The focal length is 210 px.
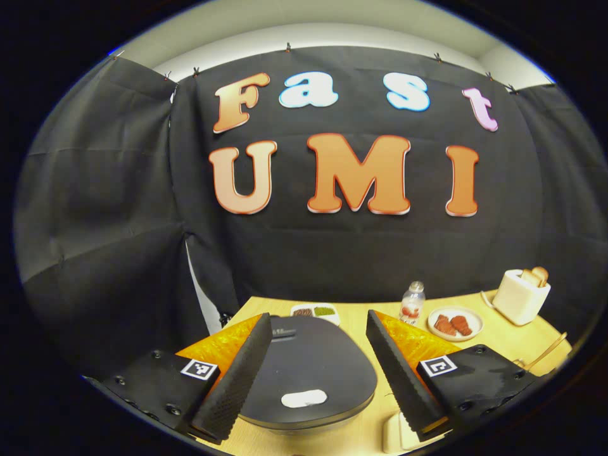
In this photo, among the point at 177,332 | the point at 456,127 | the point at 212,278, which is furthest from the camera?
the point at 212,278

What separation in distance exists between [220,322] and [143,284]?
2.065 feet

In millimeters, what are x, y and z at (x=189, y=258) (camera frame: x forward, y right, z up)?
(895, -581, -173)

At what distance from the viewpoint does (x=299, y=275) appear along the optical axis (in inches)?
31.12

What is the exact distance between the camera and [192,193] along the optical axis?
0.842 meters

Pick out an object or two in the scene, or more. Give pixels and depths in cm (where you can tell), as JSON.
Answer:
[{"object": "thin spoon handle", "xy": [547, 351]}, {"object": "dark rice cooker", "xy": [313, 363]}, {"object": "small divided dish", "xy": [316, 311], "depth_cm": 65.8}, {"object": "bottle", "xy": [412, 304], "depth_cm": 44.4}]

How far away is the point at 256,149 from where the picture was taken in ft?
2.328

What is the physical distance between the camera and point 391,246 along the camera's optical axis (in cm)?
68.1

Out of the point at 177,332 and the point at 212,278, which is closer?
the point at 177,332

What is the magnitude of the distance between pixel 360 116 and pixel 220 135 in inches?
22.61

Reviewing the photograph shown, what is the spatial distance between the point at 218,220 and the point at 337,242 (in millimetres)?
550

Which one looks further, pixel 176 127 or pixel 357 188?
pixel 176 127

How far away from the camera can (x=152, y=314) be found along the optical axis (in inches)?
23.61

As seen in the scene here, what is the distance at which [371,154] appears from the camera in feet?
2.059

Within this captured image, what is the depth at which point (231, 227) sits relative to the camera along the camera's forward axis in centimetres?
83.9

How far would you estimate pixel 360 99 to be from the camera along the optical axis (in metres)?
0.595

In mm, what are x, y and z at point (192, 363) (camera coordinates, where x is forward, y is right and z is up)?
(66, -56, -74)

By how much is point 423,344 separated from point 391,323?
0.115ft
